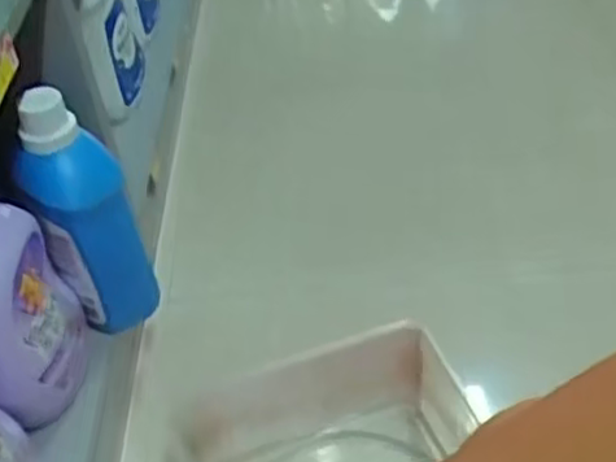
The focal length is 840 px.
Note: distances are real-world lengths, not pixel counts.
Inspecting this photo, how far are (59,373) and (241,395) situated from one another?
19.8 cm

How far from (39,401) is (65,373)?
0.042 m

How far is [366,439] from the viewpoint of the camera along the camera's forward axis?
0.998 meters

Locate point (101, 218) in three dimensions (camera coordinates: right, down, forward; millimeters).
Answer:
(-233, -14, 955)

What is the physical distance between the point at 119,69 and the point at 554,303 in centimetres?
78.1

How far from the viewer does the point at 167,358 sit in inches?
48.84

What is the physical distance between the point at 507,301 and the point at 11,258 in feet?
2.328

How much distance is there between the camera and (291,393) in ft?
3.130

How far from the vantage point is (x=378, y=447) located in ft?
3.268

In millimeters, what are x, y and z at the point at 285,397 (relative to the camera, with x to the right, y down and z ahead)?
(-25, 190, 955)

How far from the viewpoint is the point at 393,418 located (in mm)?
1012

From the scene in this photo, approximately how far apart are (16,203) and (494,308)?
27.49 inches

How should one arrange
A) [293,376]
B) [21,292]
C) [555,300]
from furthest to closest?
[555,300] → [293,376] → [21,292]

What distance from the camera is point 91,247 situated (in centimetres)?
97.1

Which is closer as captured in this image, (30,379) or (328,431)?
(30,379)

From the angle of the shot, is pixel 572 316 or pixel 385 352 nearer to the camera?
pixel 385 352

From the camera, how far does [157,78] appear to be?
146.1cm

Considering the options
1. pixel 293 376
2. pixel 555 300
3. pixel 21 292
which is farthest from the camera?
pixel 555 300

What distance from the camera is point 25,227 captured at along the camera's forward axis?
2.876ft

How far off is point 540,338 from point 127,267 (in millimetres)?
644

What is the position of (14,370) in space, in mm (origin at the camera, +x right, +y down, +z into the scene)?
(-299, 142, 865)

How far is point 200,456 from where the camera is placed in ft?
3.153

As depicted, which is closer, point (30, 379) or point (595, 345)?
point (30, 379)
